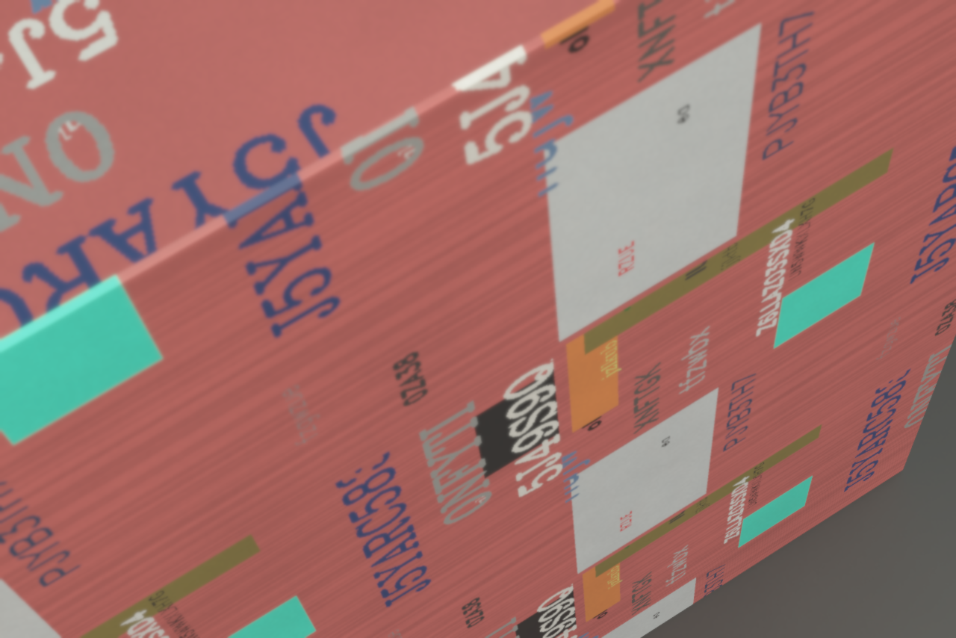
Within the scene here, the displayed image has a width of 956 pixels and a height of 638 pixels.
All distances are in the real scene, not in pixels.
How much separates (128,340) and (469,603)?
15.9 centimetres

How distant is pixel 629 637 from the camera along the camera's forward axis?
44.1 cm

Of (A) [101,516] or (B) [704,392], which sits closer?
(A) [101,516]

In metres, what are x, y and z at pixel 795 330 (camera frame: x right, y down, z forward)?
(0.057, 0.002, 0.326)

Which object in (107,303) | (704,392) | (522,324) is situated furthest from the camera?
(704,392)

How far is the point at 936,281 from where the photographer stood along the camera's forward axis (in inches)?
13.74

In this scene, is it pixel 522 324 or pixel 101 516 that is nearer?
pixel 101 516

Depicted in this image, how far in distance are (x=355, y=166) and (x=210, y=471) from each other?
0.06 m

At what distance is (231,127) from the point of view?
197mm

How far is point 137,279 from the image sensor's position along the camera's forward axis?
192 mm

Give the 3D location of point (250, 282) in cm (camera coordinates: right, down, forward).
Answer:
(-2.6, -0.4, 20.5)

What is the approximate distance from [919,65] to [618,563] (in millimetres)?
153

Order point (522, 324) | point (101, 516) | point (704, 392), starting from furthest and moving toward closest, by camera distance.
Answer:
point (704, 392) → point (522, 324) → point (101, 516)

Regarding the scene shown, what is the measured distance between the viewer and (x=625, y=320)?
0.28 m

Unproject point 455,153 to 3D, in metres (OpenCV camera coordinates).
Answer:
(-0.003, -0.019, 0.208)

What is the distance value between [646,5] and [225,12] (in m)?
0.05

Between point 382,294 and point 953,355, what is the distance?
282mm

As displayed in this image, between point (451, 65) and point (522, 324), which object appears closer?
point (451, 65)

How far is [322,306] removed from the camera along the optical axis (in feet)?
0.72

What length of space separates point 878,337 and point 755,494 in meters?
0.06

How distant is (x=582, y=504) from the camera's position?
13.28 inches

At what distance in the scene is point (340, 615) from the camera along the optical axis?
12.26 inches

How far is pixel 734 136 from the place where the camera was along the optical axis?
246 millimetres
